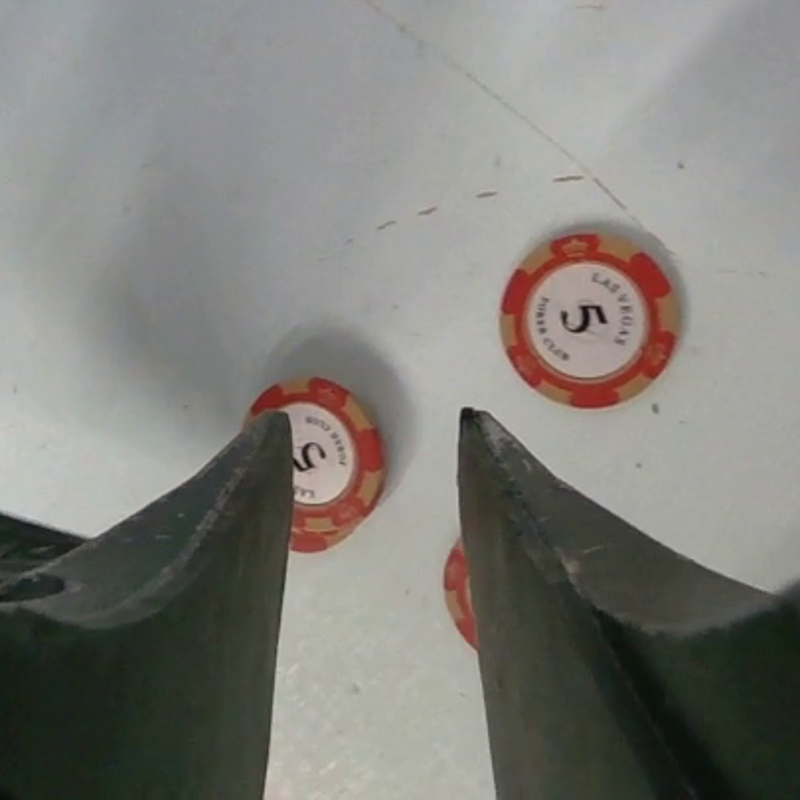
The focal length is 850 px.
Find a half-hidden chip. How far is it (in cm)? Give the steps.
Pixel: (338, 455)
Edge pixels: (297, 380), (351, 533)
Size in pixels = √((351 - 297)² + (533 - 380)²) = 162 px
True size ≈ 4.1 cm
Depth = focal length × true size / size in pixels = 850 × 4.1 / 162 = 21.5 cm
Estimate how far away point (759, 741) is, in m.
0.04
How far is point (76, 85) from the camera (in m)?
0.24
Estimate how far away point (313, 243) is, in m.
0.22
